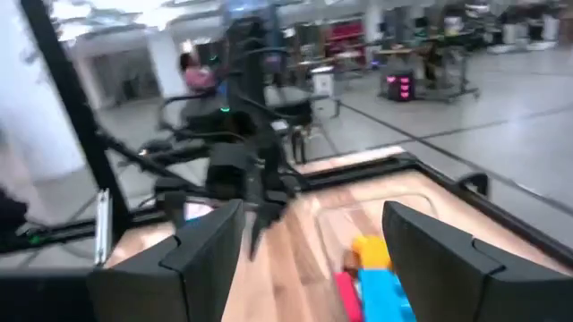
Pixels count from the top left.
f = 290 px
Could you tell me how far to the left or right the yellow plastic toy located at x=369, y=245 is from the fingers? 114 millimetres right
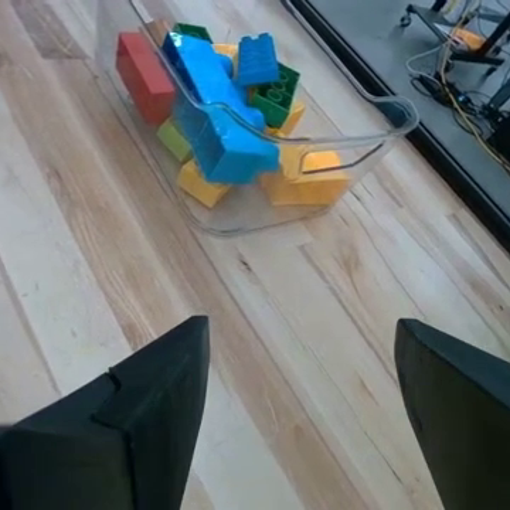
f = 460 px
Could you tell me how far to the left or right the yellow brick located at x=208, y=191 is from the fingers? 49 millimetres left
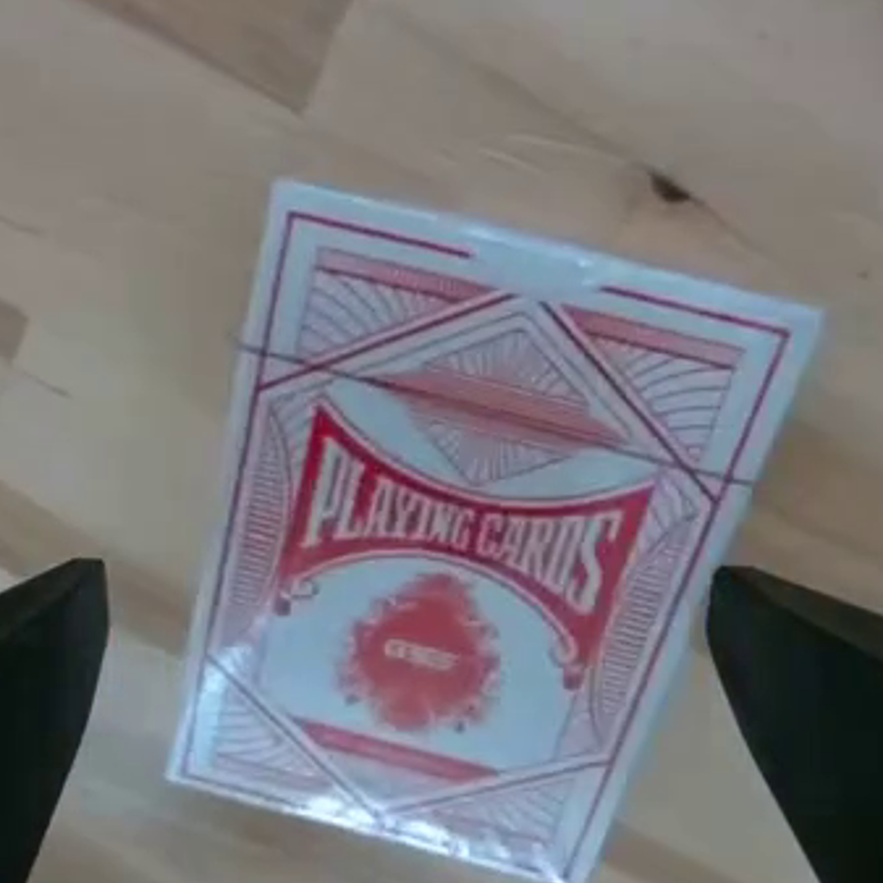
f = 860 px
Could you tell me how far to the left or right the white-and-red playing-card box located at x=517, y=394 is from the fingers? 12 millimetres right
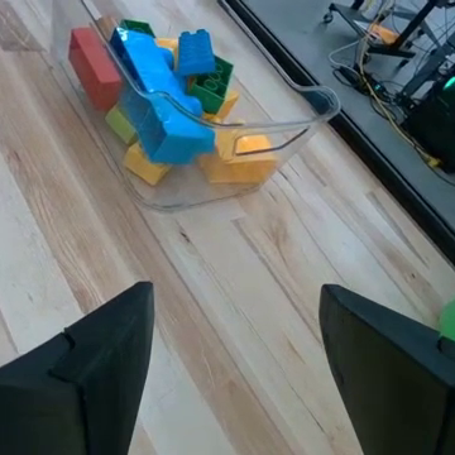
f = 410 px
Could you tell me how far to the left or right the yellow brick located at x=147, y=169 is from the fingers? 54 millimetres left
